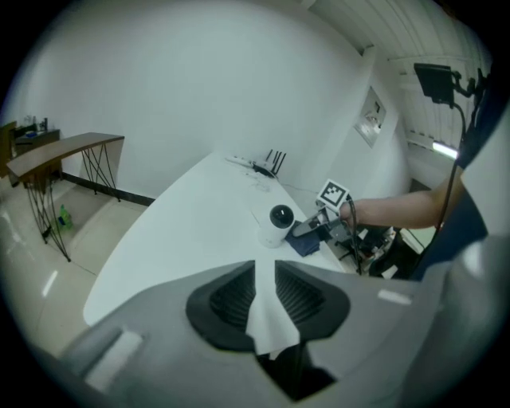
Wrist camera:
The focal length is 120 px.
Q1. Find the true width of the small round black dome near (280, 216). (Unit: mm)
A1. That'd be about 52 millimeters.

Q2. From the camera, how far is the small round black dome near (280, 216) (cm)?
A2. Around 26.2 centimeters.

